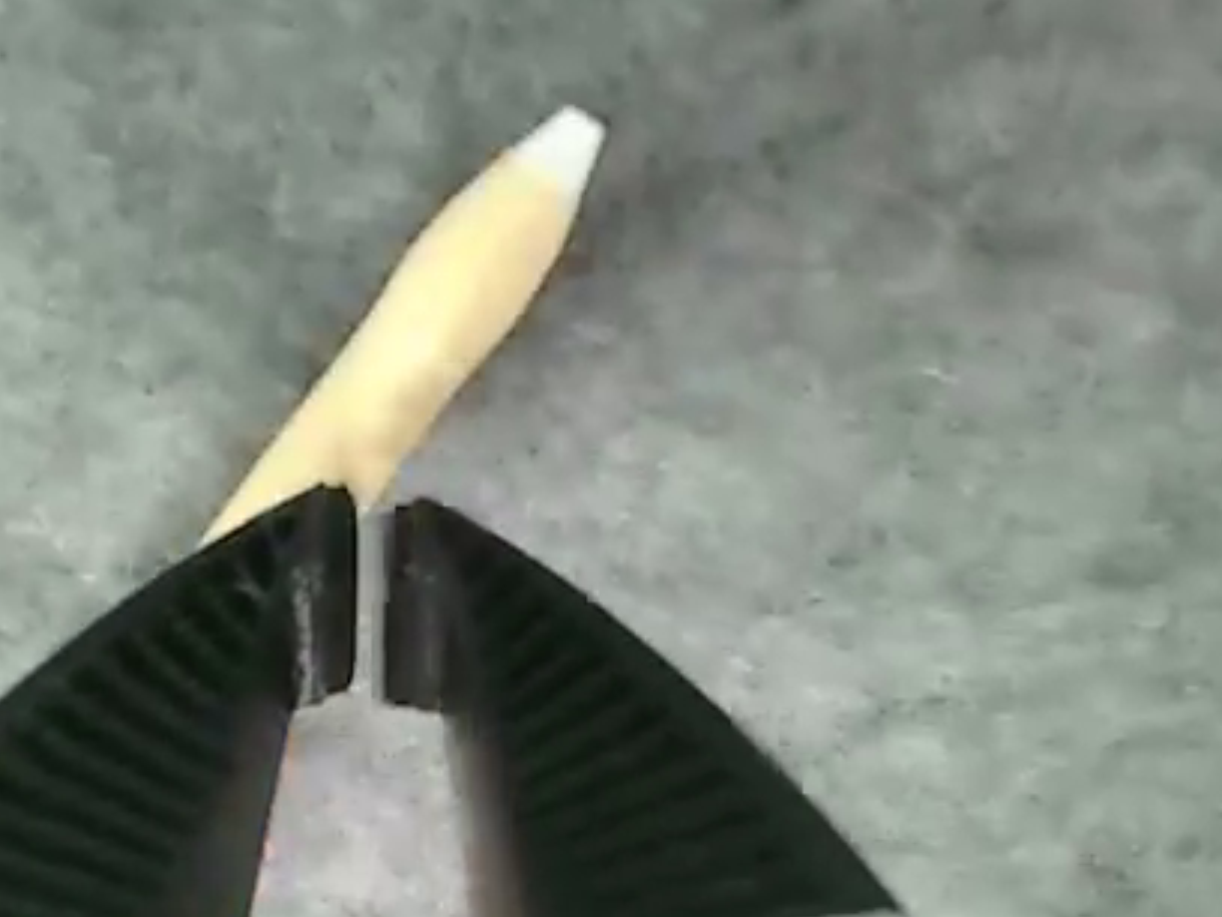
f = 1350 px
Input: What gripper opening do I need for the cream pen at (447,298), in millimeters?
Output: 12 mm
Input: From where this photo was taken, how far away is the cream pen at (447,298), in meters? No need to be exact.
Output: 0.12 m
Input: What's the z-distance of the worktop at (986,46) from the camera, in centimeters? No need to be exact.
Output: 12 cm
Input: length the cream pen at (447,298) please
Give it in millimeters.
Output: 44 mm
